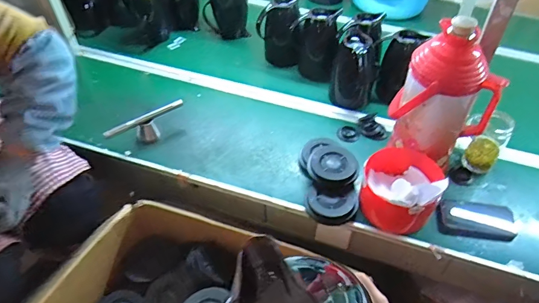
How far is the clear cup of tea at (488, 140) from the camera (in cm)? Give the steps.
Edges: (477, 114), (477, 174)
Physical size ≈ 15.2 cm
Size in pixels = 174 − 114 = 60 px
Focal length ≈ 390 px
Distance from the camera = focal length × physical size ÷ size in pixels = 390 × 15.2 ÷ 60 = 98.8 cm
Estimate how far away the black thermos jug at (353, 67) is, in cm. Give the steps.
Edges: (365, 13), (347, 109)
Physical size ≈ 29.2 cm
Size in pixels = √((365 − 347)² + (109 − 13)²) = 98 px
Distance from the camera = focal length × physical size ÷ size in pixels = 390 × 29.2 ÷ 98 = 116.2 cm
